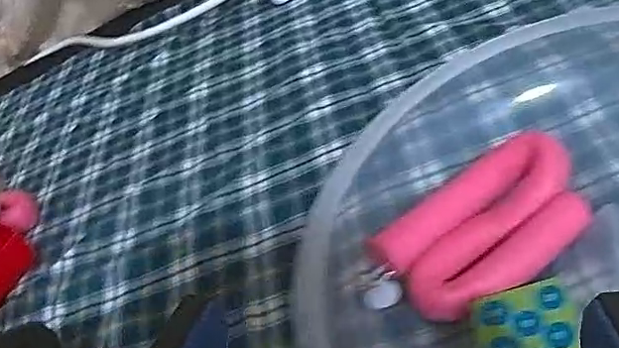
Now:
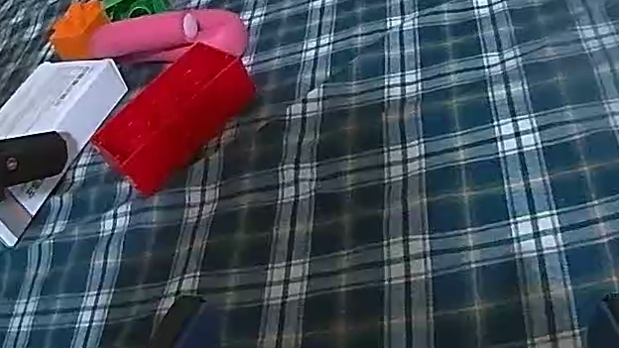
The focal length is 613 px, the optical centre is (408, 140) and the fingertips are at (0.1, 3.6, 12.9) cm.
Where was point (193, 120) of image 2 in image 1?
out of view
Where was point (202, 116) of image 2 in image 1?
out of view
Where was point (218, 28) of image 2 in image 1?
[15, 207]
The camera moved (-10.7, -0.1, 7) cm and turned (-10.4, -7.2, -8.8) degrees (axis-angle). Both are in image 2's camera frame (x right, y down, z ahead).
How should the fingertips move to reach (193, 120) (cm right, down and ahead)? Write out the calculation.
Match in image 1: out of view, so can't triangulate
Depth ≈ 22.4 cm
Right of the camera ≈ -8.2 cm
Down from the camera ≈ -0.8 cm
Offset = (right, down, depth) - fingertips = (-8.2, -0.8, 22.4) - (0.1, 3.6, 12.9) = (-8.3, -4.4, 9.5) cm
Would closing now pinch that exact spot? no
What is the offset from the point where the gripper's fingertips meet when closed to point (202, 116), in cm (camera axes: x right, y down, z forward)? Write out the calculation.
Match in image 1: out of view, so can't triangulate
Depth ≈ 22.6 cm
Right of the camera ≈ -7.9 cm
Down from the camera ≈ -0.9 cm
Offset = (right, down, depth) - fingertips = (-7.9, -0.9, 22.6) - (0.1, 3.6, 12.9) = (-8.0, -4.5, 9.7) cm
Would closing now pinch that exact spot? no
